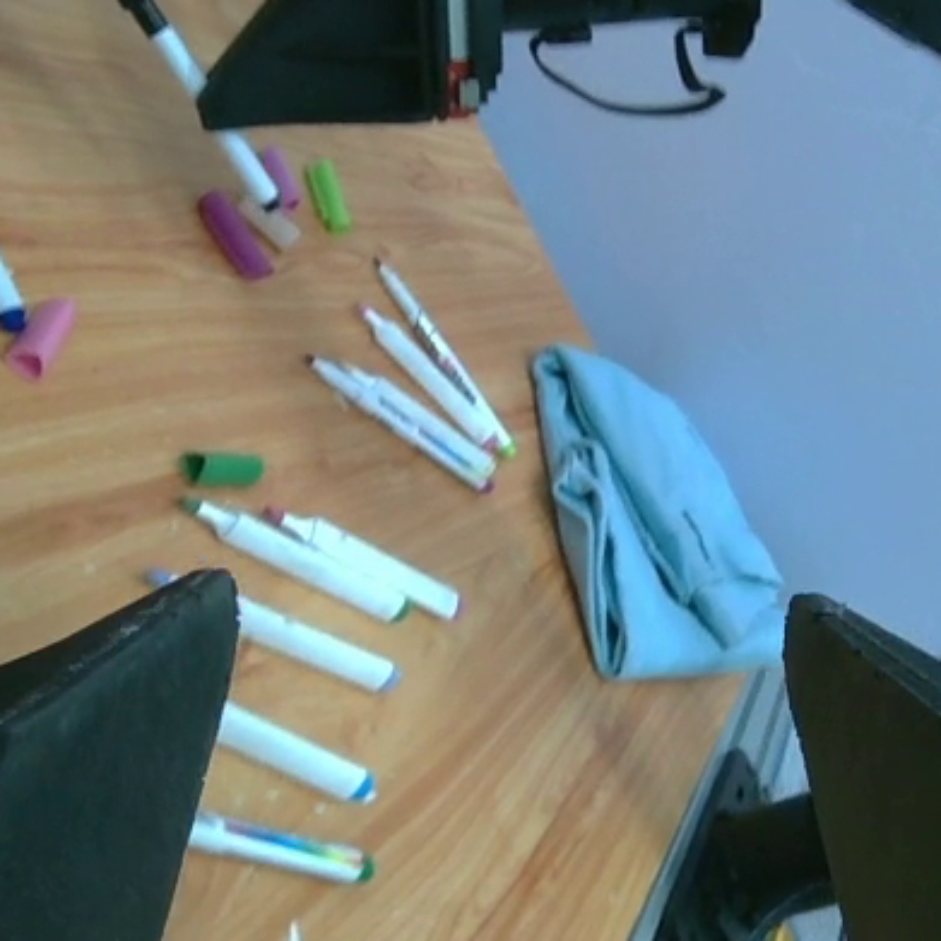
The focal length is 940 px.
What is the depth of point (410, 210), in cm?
58.9
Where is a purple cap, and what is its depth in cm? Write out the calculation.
Position in the image: (225, 225)
Endpoints: (206, 193), (259, 279)
Size in pixels = √((259 - 206)² + (279 - 193)²) = 101 px
True size ≈ 4.2 cm
Depth = focal length · true size / size in pixels = 940 · 4.2 / 101 = 39.1 cm
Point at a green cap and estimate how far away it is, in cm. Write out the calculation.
Position in the image: (210, 468)
Endpoints: (181, 469), (263, 469)
Size in pixels = 263 - 181 = 82 px
True size ≈ 3.0 cm
Depth = focal length · true size / size in pixels = 940 · 3.0 / 82 = 34.4 cm
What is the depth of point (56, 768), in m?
0.092
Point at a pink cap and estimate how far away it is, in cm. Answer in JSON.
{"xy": [44, 335], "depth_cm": 29.5}
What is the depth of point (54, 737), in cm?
9.1
